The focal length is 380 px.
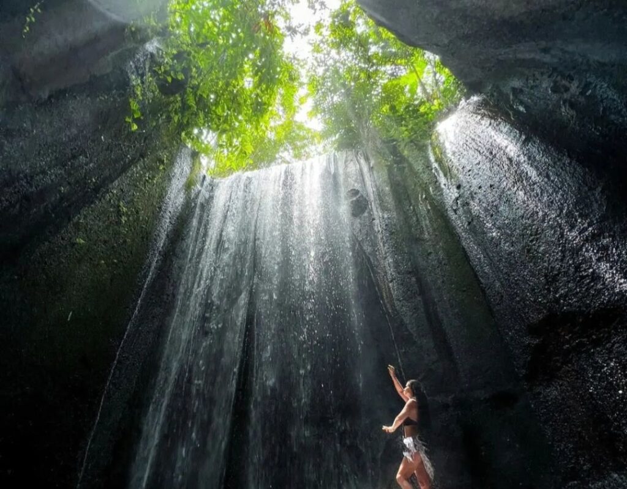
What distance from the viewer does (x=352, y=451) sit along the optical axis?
5250mm

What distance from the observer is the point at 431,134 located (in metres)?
7.20

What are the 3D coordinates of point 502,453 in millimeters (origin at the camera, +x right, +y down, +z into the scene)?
(2012, 2224, 4008)

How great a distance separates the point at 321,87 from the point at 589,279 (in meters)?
9.77

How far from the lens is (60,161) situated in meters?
4.36

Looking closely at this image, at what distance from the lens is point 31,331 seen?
12.2 feet

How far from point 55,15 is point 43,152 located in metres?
1.55

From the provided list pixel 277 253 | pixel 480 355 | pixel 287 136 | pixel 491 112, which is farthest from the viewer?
pixel 287 136

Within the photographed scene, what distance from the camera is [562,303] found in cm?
349

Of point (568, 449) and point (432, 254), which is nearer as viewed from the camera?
point (568, 449)

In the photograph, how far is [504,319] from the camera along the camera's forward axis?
14.1ft

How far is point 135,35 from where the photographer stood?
17.8 ft

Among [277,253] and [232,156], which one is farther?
[232,156]

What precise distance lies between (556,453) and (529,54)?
4.34 m

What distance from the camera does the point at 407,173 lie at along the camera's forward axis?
7.14 meters

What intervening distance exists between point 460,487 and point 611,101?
13.8 feet

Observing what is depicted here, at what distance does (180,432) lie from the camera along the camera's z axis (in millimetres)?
5254

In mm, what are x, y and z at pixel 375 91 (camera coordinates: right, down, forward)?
(1738, -4282, 10523)

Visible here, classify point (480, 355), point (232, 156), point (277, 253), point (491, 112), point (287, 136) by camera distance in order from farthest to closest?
point (287, 136) → point (232, 156) → point (277, 253) → point (491, 112) → point (480, 355)

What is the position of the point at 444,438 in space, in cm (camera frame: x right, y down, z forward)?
(156, 232, 450)

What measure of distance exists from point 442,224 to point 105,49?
17.4 ft

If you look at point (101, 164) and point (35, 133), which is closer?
point (35, 133)

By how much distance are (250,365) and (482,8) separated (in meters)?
5.82
